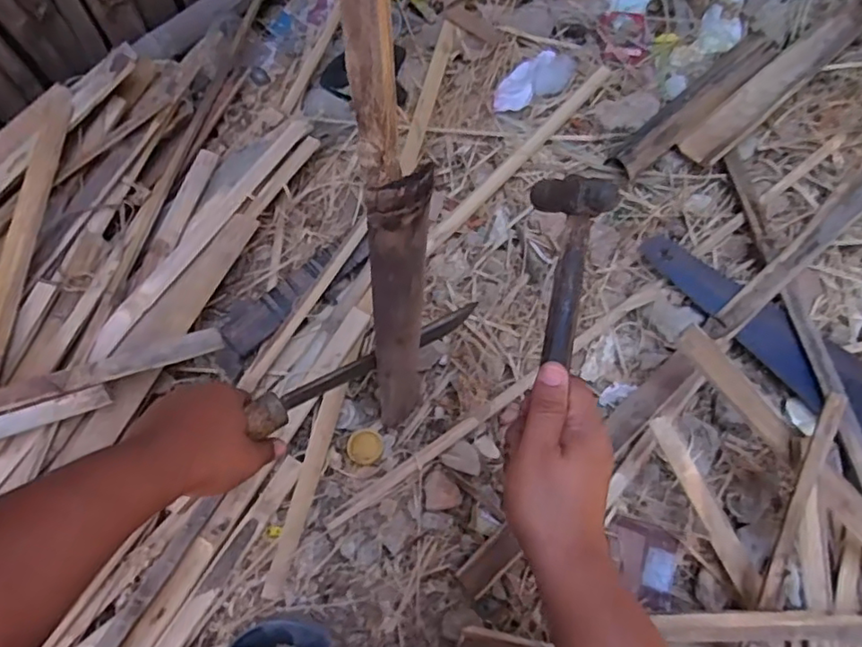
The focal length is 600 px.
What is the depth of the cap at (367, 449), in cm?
66.8
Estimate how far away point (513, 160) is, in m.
0.776
